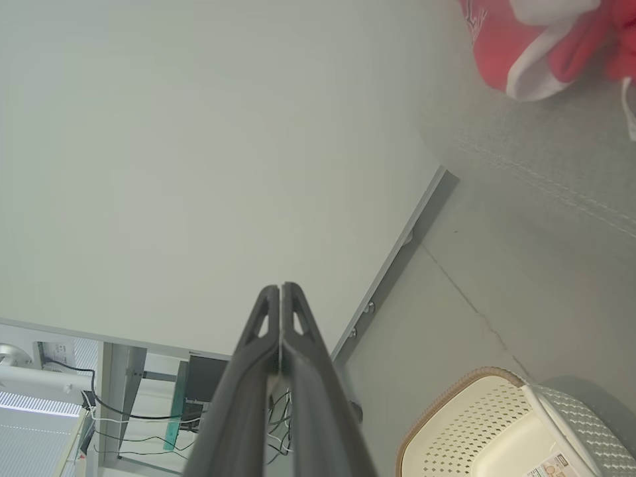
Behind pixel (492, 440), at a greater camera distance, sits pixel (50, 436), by 164.1 centimetres.
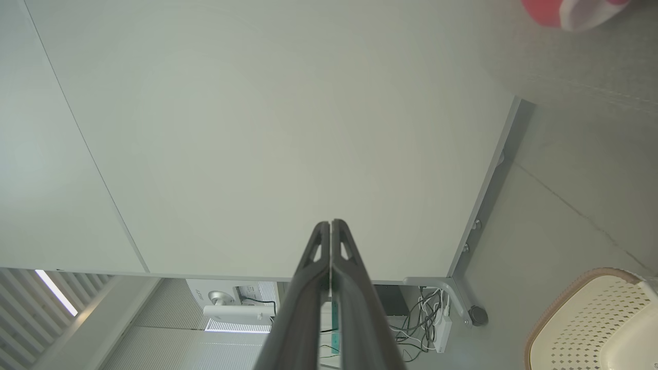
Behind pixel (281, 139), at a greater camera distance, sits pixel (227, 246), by 20.6 centimetres.
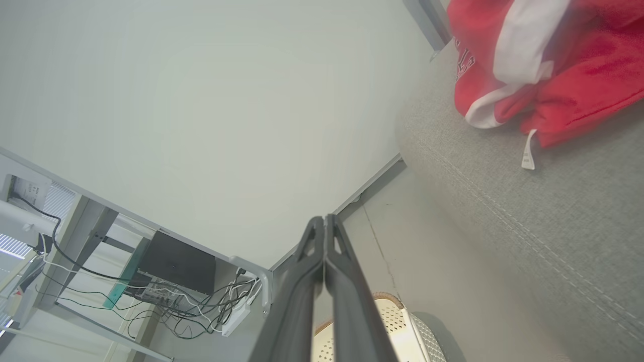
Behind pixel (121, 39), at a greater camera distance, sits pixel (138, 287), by 86.9 centimetres.
